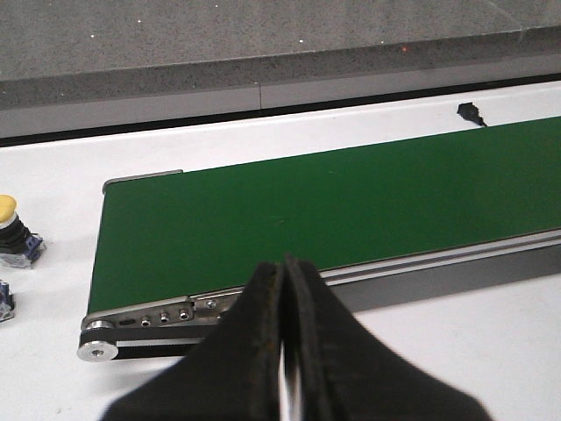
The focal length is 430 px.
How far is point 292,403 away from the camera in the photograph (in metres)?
0.092

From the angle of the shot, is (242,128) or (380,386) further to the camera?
(242,128)

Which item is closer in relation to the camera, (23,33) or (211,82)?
(211,82)

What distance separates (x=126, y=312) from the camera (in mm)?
324

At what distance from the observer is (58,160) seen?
0.568 meters

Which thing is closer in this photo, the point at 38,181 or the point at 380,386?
the point at 380,386

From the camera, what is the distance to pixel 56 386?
35.5 centimetres

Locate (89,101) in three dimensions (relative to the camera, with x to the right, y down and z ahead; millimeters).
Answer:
(-254, -119, 574)

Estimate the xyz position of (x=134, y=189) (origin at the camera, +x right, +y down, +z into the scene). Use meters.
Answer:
(-0.144, -0.001, 0.425)

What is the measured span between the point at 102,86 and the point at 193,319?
36.1cm

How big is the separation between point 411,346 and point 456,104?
1.315 feet

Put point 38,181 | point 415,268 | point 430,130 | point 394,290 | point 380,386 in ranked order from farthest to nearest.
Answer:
point 430,130, point 38,181, point 394,290, point 415,268, point 380,386

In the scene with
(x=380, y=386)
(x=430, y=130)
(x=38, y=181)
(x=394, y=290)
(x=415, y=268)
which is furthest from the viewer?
(x=430, y=130)

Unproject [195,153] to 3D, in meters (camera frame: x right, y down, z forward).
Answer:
(-0.114, -0.051, 0.573)

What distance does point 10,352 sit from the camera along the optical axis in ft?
1.237

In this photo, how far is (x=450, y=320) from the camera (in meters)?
0.387

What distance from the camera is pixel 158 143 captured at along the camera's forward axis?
23.21 inches

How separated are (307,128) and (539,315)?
353 millimetres

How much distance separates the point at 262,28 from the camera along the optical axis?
62.5cm

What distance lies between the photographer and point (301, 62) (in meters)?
0.585

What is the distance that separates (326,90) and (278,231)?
31.7cm

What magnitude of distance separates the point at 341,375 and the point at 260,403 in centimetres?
1.3

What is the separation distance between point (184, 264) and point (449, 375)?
0.768 feet
